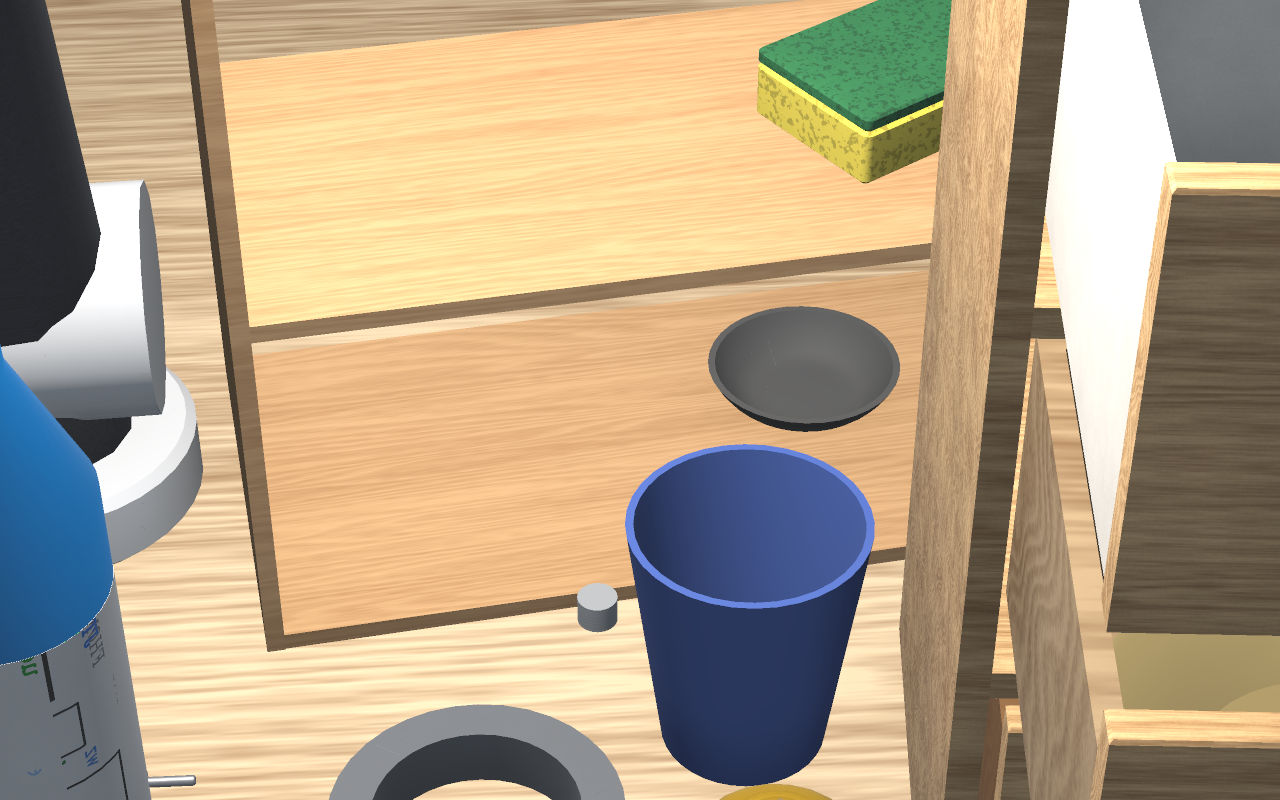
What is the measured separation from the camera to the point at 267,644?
1049 mm

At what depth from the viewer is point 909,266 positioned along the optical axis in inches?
49.49

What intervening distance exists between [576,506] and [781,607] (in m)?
0.20

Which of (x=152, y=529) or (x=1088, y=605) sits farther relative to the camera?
(x=152, y=529)

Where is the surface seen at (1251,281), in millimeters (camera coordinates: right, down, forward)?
(131, -25, 568)

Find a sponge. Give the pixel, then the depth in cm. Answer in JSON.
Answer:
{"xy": [862, 85], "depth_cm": 102.5}

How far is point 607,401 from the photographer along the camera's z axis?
116.5 centimetres

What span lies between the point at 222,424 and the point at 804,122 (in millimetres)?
301

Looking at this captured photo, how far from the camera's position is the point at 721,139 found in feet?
3.45

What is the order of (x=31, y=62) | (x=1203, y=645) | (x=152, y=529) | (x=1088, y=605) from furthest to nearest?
(x=152, y=529)
(x=31, y=62)
(x=1203, y=645)
(x=1088, y=605)

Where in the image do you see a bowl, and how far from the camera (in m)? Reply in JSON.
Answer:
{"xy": [803, 367], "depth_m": 1.177}

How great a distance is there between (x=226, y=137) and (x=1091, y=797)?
402 mm

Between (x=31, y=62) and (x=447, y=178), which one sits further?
(x=447, y=178)

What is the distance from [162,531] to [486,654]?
0.498ft

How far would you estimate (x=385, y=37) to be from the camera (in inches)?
55.97

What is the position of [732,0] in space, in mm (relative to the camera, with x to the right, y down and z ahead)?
(51, -218, 1453)

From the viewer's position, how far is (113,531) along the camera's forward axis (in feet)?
3.53

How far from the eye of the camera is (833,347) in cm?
118.1

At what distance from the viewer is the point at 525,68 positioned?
1.09 m
